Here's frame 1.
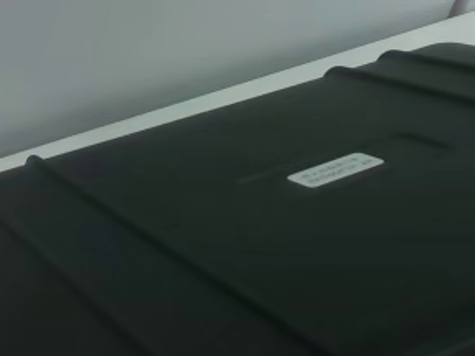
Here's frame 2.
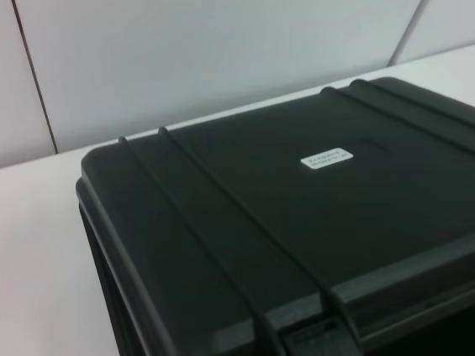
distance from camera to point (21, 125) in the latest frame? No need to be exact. 46cm
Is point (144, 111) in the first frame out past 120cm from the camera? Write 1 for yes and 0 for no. 0
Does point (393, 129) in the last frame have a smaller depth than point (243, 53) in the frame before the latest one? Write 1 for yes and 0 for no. 1
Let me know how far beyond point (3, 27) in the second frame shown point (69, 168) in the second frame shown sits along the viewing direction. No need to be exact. 10cm
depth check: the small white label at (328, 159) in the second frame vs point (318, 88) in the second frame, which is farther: Point (318, 88) in the second frame
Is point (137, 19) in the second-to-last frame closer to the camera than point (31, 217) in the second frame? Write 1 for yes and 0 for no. 0
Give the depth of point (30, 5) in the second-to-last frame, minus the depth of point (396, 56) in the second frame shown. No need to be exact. -14cm
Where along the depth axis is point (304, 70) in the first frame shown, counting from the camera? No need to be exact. 61cm
